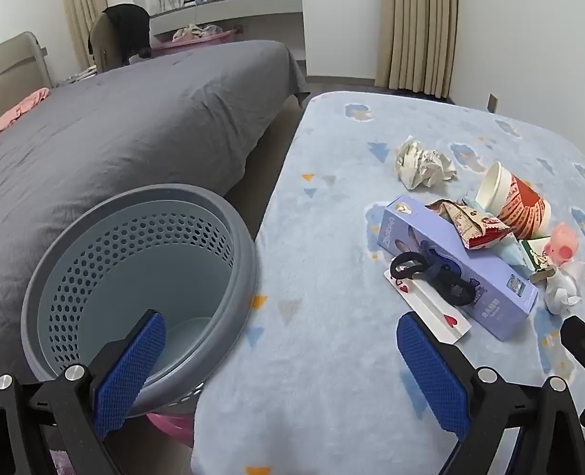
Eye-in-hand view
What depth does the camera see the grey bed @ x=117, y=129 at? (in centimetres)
Approx. 47.2 cm.

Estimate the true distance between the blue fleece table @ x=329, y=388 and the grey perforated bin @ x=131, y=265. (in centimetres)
Approx. 32.3 cm.

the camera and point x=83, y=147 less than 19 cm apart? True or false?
False.

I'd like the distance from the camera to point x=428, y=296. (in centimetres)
Approx. 20.6 cm.

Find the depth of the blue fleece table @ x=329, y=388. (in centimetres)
Approx. 17.7 cm.

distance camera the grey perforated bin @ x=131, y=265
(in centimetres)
Approx. 36.7 cm.

